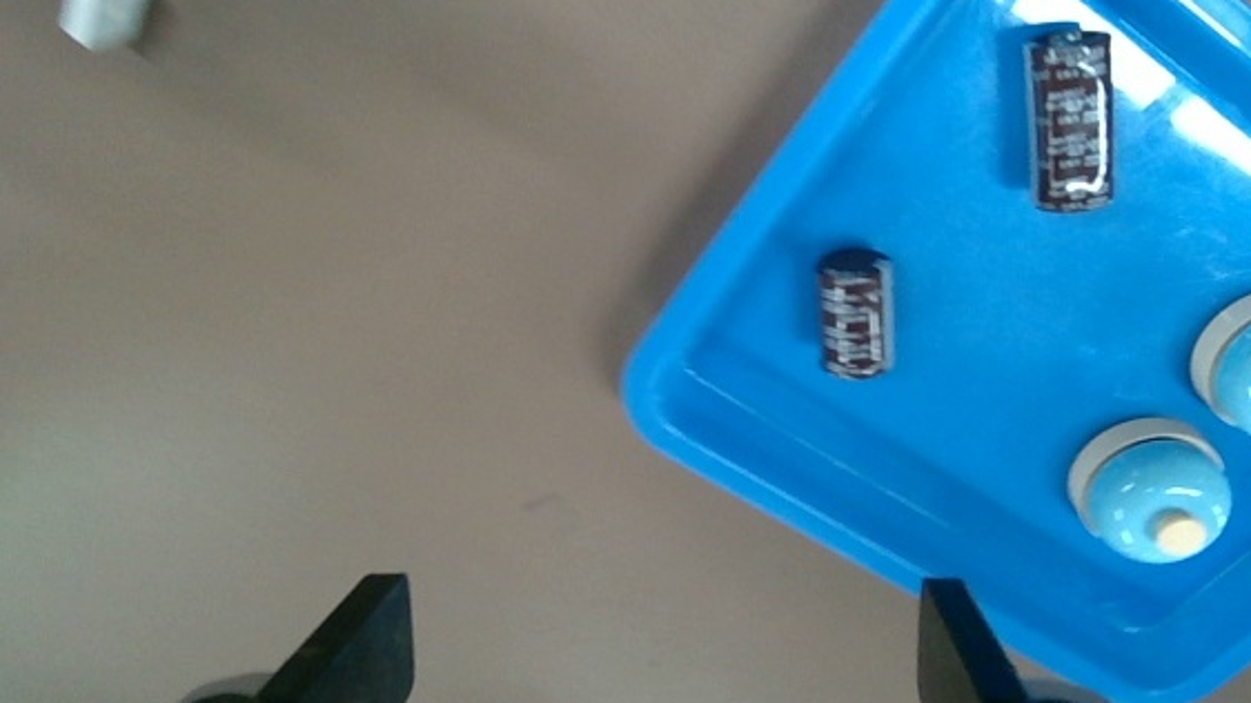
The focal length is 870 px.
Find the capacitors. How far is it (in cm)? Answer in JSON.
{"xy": [853, 317], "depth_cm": 33.5}
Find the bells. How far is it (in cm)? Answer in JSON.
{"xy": [1156, 490], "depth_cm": 36.1}
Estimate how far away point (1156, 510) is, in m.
0.362
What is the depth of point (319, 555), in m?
0.435
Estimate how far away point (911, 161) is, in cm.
33.6
